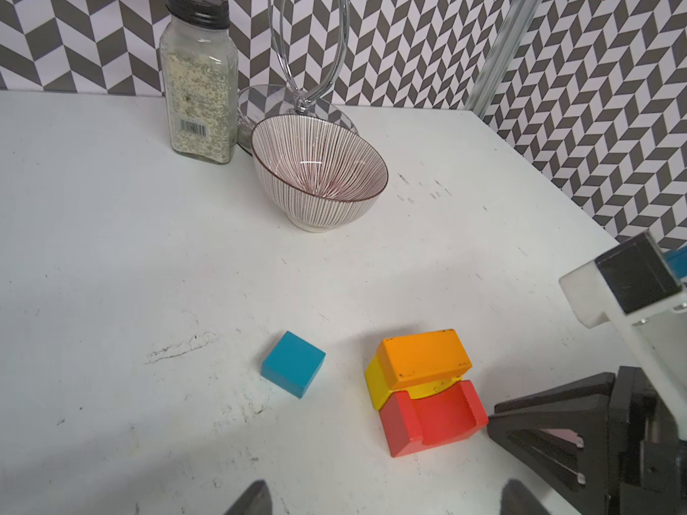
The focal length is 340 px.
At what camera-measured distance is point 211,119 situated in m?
0.326

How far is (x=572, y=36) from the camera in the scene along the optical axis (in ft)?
1.888

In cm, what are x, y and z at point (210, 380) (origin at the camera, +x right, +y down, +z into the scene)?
(-7.9, 7.2, 21.0)

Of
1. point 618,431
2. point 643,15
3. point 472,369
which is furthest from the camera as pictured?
point 643,15

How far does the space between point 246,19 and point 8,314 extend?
1.209 ft

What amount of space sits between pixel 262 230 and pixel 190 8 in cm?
15.3

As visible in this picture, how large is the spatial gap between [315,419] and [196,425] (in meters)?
0.067

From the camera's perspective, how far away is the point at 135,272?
9.89 inches

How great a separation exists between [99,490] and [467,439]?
0.685 ft

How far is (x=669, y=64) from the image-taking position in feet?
1.551

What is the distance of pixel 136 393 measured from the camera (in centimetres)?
19.7

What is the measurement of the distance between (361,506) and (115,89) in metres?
0.447

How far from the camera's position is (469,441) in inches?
8.64

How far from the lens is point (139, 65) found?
0.413 meters

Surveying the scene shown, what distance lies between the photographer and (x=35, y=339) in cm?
20.6

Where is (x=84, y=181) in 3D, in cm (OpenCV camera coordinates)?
(-19.7, -5.1, 29.8)

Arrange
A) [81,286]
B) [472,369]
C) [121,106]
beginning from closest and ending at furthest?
[81,286] < [472,369] < [121,106]

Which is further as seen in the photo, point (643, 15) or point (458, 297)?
point (643, 15)

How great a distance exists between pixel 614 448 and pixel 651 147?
1.791ft

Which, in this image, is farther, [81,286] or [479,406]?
[81,286]

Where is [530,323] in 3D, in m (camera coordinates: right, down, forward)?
(0.188, 0.062, 0.320)

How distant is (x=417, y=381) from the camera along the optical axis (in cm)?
20.4

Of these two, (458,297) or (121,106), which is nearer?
(458,297)
